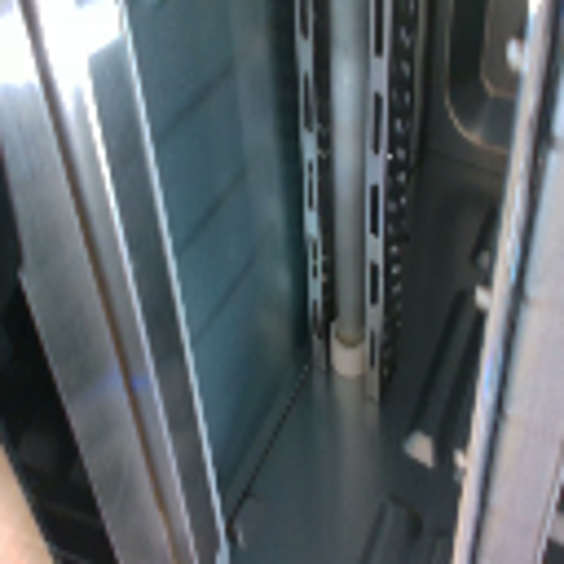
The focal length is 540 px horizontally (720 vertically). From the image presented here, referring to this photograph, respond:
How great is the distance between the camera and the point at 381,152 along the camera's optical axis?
176 mm

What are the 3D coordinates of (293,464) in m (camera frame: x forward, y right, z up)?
(0.199, 0.004, -0.050)

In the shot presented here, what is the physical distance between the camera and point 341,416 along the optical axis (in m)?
0.208

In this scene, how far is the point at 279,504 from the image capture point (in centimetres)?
19.1

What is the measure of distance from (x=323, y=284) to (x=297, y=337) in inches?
0.80

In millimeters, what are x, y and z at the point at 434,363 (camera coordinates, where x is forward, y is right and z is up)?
(214, 59, -24)

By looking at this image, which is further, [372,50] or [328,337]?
[328,337]

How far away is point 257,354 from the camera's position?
18.9cm

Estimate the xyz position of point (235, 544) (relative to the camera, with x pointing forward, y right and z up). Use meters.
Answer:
(0.185, -0.016, -0.067)

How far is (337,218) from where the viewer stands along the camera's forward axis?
0.195 meters

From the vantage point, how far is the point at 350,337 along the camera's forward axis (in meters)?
0.213

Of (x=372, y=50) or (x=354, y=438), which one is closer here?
(x=372, y=50)

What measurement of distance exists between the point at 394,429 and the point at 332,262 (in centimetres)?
5.2

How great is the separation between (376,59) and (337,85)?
0.048 ft

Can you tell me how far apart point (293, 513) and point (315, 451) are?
1.9cm

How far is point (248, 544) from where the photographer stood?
0.185 metres

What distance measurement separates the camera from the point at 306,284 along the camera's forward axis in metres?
0.213

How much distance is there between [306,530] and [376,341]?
2.23 inches

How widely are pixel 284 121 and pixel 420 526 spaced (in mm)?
110

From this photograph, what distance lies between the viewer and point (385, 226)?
186mm
